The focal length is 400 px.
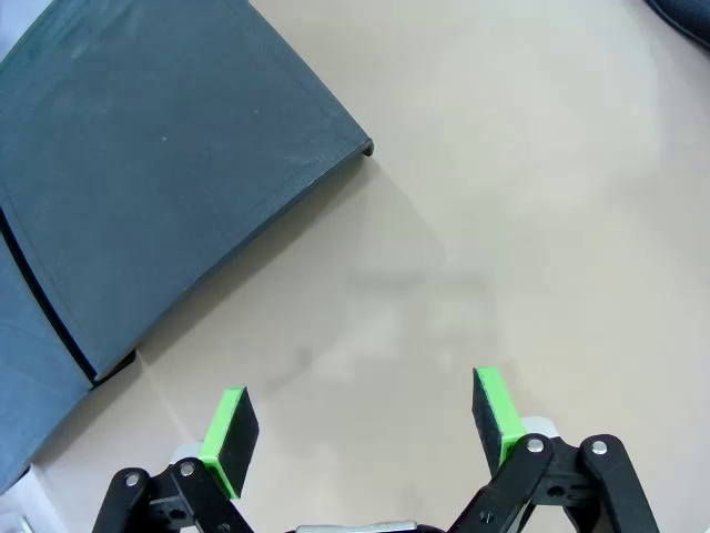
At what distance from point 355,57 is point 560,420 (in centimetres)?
28.5

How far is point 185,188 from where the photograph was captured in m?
0.196

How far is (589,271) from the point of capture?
0.226m

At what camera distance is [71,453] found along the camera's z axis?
27.4 centimetres

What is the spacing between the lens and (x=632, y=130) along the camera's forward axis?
0.747 feet

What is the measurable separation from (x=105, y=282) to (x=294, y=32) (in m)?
0.229

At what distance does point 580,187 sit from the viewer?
0.231 meters

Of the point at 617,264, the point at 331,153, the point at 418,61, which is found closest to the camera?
the point at 331,153

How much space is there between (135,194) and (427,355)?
0.638 ft

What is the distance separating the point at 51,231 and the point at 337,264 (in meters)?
0.188

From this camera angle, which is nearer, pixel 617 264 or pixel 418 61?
pixel 617 264

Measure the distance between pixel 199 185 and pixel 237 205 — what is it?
0.98 inches

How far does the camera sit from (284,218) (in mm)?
260

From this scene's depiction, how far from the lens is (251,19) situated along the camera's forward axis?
0.609 feet

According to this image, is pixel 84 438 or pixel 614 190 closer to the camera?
pixel 614 190

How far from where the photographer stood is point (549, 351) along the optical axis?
0.226 m

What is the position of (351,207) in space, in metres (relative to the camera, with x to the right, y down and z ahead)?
(-0.004, -0.042, 0.254)

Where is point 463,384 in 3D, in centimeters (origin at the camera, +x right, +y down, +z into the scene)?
(6.4, 6.8, 23.3)

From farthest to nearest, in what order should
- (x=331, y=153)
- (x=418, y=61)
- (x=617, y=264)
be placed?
(x=418, y=61) > (x=617, y=264) > (x=331, y=153)

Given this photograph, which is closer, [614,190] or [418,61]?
[614,190]

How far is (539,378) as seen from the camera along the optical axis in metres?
0.225

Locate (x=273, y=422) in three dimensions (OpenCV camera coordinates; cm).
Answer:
(-5.5, 9.8, 24.9)

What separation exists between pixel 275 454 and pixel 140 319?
0.409ft
